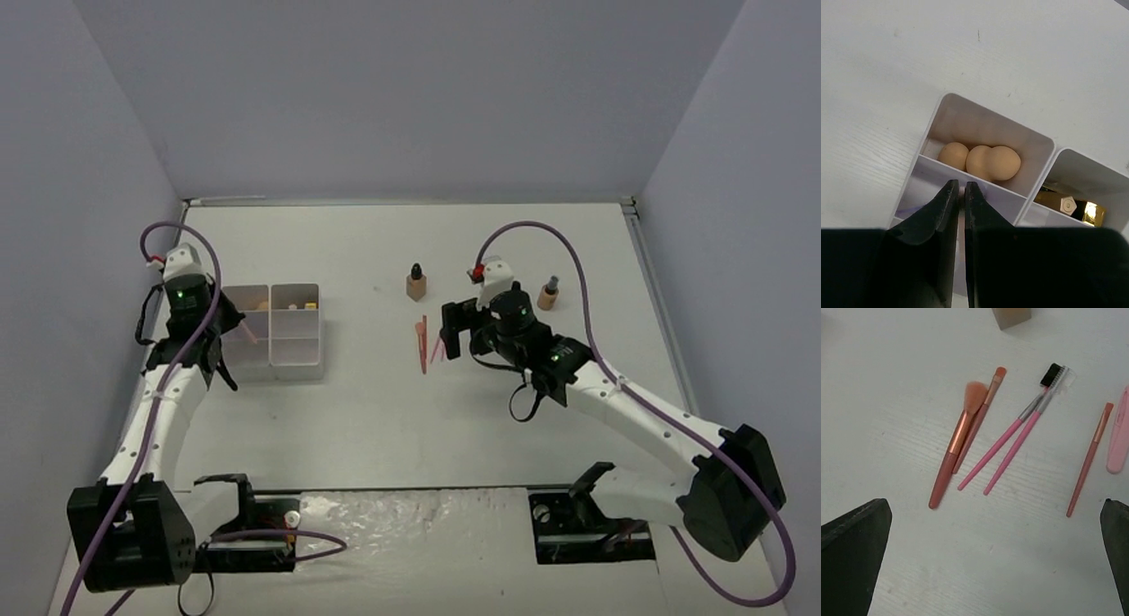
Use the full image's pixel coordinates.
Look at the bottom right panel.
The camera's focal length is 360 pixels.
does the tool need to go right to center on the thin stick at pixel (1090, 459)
yes
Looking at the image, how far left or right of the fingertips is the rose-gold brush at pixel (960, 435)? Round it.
0.03 metres to the left
